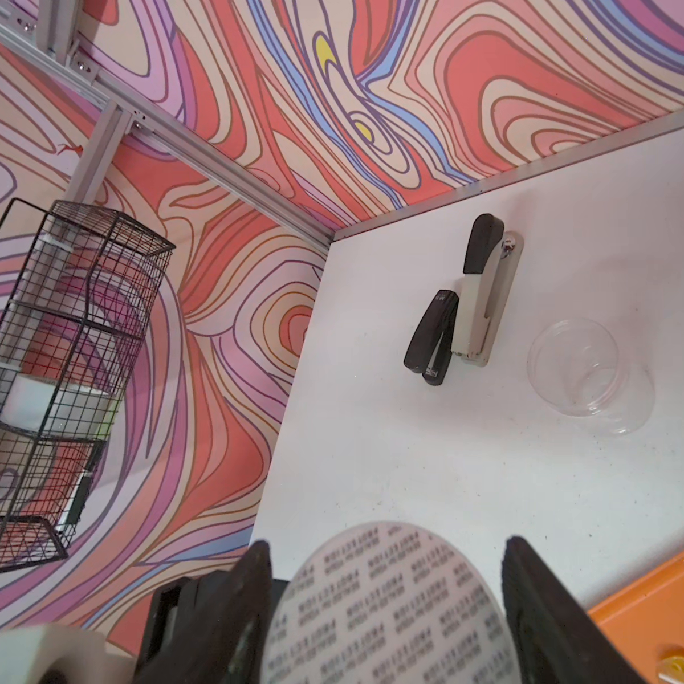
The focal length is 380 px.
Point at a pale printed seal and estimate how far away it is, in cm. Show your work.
Location: (383, 603)
Opposite edges: (279, 602), (496, 602)
Span in pixels = 496 - 279 = 217 px
Physical span ≈ 4.5 cm
Depth = focal length · physical span / span in pixels = 380 · 4.5 / 217 = 7.9 cm
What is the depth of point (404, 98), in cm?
46.6
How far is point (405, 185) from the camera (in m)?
0.607
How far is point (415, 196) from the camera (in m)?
0.626
